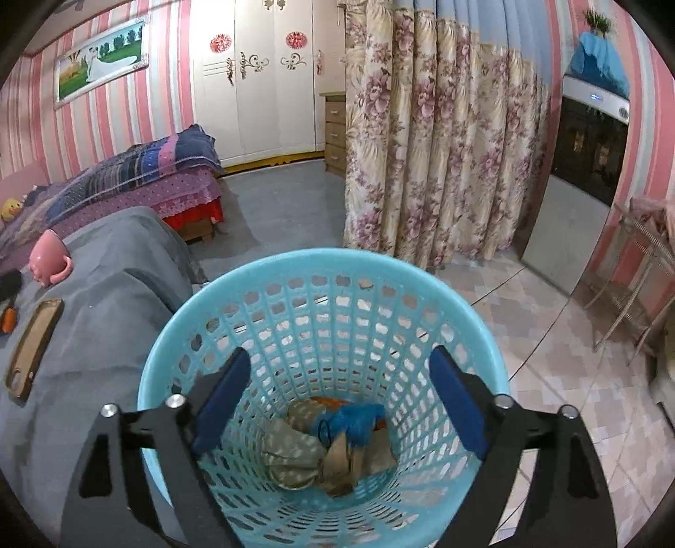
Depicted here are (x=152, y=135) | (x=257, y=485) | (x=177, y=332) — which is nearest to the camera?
(x=177, y=332)

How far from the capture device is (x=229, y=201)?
1.696 m

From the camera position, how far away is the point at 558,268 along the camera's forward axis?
36.30 inches

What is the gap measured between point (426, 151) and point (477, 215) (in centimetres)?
41.4

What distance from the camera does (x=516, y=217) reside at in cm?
94.0

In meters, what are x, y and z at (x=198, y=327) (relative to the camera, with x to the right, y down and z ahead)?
(-0.117, 0.042, 0.192)

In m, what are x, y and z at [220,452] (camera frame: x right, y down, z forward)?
(-0.105, 0.157, 0.175)

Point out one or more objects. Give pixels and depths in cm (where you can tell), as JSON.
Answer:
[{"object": "floral curtain", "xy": [443, 148], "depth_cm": 66.3}, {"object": "light blue mesh basket", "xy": [329, 258]}, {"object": "dark cabinet", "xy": [587, 169]}, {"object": "crumpled brown paper ball", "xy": [342, 460], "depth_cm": 24.7}, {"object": "blue bag", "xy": [357, 422], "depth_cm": 27.1}]

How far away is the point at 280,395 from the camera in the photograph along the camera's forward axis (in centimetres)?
31.7

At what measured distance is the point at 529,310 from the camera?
857mm

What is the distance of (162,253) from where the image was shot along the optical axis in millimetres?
329

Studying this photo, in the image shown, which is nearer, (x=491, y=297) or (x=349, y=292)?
(x=349, y=292)

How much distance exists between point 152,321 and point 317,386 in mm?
232

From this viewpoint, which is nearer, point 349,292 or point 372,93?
point 349,292

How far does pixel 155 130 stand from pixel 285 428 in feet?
10.589

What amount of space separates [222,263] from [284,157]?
181.0cm

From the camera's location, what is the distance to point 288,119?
226.2 cm

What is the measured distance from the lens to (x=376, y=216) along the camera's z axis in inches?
28.86
